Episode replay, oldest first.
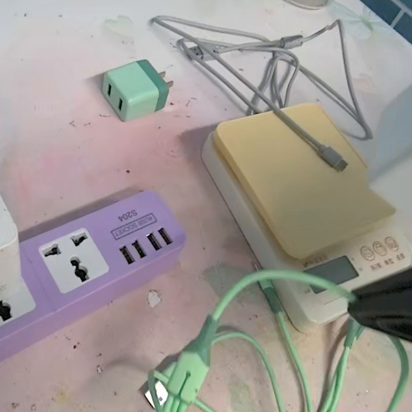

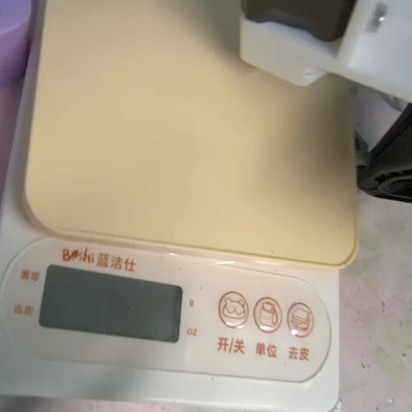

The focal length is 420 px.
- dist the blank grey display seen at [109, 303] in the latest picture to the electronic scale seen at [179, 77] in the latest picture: 0.081 meters.
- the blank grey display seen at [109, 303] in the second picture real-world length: 0.045 meters.
